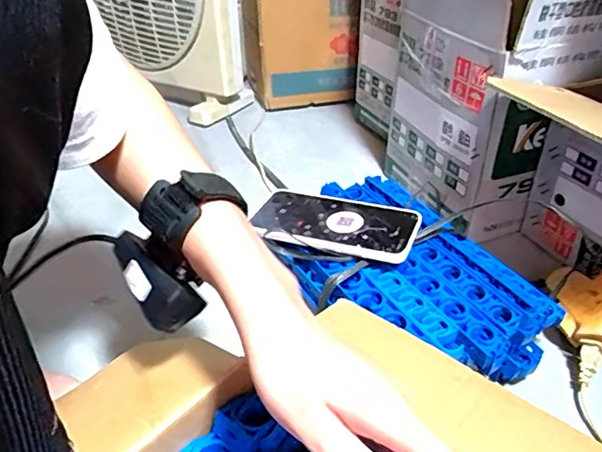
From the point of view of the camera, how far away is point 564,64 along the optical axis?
1.635 ft

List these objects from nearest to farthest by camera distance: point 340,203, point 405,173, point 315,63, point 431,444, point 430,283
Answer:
point 431,444, point 430,283, point 340,203, point 405,173, point 315,63

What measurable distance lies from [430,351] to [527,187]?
31.8 centimetres

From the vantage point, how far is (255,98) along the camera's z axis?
977mm

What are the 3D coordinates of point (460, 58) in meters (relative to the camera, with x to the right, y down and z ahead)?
(0.171, -0.178, 0.517)

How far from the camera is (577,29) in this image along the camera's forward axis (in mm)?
481

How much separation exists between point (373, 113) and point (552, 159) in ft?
1.16

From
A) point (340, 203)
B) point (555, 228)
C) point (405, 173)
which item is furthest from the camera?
point (405, 173)

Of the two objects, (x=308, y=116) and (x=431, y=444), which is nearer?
(x=431, y=444)

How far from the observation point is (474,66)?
0.50 meters

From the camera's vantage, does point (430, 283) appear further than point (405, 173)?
No

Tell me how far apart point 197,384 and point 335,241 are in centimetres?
18.4

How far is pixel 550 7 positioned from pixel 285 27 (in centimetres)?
51.7

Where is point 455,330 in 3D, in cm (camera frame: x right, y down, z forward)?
(12.4, 8.4, 38.7)

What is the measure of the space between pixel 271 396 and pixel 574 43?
18.54 inches

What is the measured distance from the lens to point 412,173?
670 millimetres

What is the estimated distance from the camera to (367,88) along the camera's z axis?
2.796 ft

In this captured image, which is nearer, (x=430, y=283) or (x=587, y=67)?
(x=430, y=283)

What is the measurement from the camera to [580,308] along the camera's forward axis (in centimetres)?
44.6

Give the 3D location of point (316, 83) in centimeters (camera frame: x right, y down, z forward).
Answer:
(3.2, -27.5, 95.7)

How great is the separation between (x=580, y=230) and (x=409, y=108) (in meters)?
0.26

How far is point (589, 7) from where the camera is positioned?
0.47m

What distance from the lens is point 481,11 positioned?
18.88 inches
